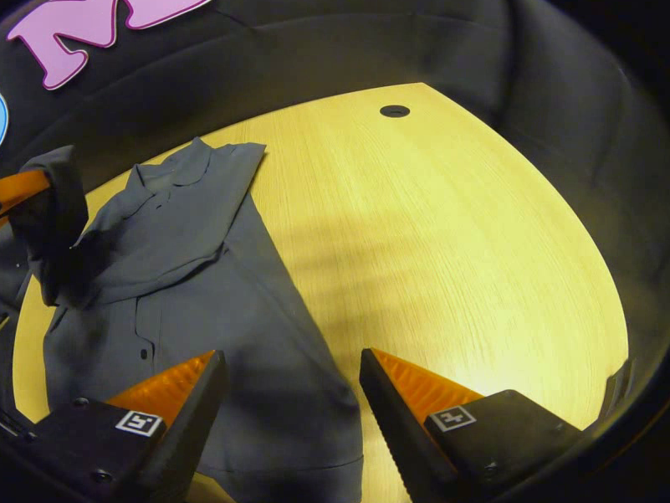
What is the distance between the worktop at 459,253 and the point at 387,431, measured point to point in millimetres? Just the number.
212

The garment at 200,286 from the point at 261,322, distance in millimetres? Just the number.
96

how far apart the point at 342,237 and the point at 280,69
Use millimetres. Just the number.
385

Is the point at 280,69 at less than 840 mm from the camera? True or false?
True.

